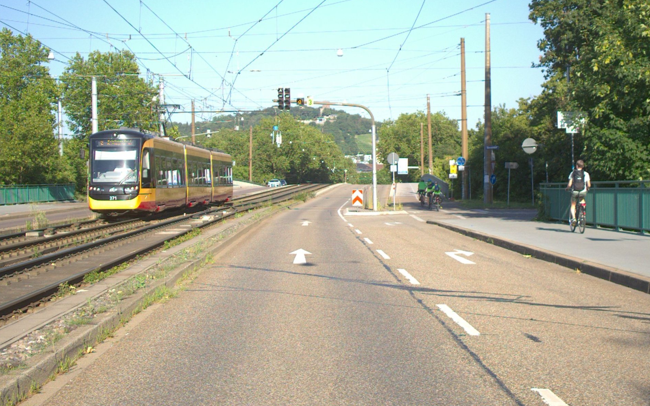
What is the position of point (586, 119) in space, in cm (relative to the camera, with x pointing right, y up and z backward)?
(763, 242, -3430)

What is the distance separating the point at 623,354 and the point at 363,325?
3.01m

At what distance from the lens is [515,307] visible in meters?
14.5

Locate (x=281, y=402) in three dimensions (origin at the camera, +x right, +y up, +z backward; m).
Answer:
(-0.30, -1.38, -8.17)

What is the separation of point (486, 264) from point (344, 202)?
34.9m

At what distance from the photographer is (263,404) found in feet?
26.7

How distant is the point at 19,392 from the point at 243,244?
20010 mm

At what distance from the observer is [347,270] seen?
20107 mm

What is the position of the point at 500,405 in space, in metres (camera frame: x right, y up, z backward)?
(1.20, -1.38, -8.03)

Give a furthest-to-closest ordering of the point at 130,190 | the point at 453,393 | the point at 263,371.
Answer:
the point at 130,190 > the point at 263,371 > the point at 453,393

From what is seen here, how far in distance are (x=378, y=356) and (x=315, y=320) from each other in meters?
2.87

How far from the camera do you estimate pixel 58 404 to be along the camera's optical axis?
26.2 ft

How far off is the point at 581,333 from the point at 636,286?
18.1ft

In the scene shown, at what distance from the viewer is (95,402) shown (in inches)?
320

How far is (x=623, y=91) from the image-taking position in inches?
1313

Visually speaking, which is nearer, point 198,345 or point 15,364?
point 15,364

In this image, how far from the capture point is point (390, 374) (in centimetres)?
942

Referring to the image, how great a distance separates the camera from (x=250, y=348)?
35.5 feet

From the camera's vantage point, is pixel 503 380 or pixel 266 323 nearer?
pixel 503 380

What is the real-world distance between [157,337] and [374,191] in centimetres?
4490

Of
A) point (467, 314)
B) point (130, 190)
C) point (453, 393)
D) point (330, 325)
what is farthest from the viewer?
point (130, 190)

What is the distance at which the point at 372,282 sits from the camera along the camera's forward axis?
1799cm

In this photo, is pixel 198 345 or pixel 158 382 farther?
pixel 198 345
